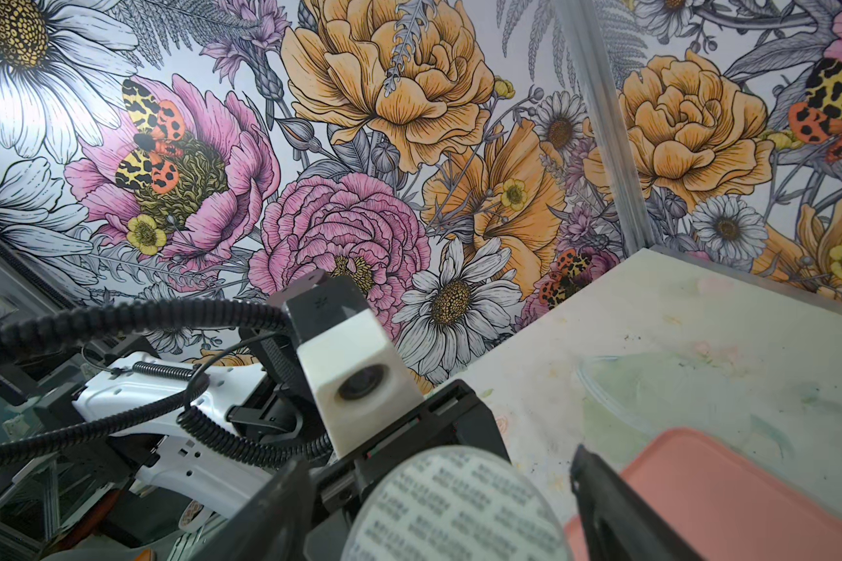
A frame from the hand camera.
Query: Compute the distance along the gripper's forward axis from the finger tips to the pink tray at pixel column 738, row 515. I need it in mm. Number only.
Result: 143
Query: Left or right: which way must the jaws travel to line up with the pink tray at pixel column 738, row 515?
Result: right
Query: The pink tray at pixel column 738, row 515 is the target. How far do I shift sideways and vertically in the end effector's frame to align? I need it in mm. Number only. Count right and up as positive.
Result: [304, -266]
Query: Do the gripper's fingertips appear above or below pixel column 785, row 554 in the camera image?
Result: above
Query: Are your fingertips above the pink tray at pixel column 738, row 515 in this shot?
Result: yes
